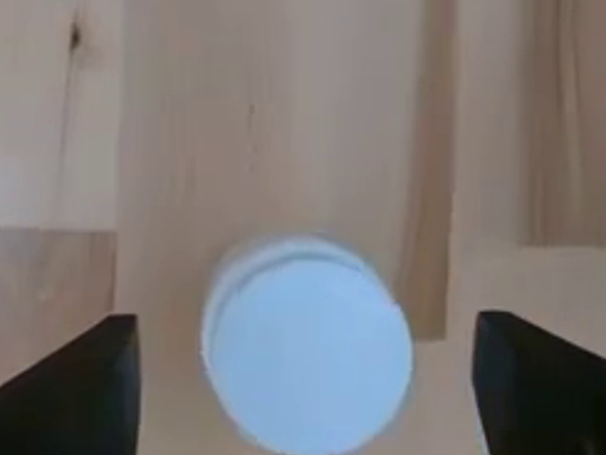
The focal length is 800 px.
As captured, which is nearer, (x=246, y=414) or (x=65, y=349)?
(x=65, y=349)

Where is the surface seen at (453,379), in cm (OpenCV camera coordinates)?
(4.0, 4.0, 21.7)

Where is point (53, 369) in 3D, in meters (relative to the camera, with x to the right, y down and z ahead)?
(-0.027, 0.015, 0.084)

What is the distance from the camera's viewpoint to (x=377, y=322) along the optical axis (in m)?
0.141

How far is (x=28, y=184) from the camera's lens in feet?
0.662

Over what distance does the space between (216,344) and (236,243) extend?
0.072 m

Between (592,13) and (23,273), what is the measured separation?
165 mm

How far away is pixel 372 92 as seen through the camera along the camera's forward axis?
21.1cm

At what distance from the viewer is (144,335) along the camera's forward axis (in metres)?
0.207

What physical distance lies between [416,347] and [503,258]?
0.108ft

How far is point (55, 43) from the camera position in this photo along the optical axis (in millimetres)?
201

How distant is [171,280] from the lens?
207mm

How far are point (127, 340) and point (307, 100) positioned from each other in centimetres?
12.5

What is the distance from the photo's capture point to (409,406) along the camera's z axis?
216mm

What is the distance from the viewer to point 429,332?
0.216 meters

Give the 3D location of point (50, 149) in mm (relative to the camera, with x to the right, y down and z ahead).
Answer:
(-65, -20, 202)

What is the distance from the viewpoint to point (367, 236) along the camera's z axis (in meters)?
0.213

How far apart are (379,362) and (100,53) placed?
0.369ft

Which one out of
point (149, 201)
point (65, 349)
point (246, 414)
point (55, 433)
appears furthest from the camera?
point (149, 201)

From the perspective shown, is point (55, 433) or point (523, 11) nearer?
point (55, 433)

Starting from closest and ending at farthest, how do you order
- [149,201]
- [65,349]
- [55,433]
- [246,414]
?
1. [55,433]
2. [65,349]
3. [246,414]
4. [149,201]

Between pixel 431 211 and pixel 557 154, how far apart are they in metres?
0.037

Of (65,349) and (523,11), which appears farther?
(523,11)
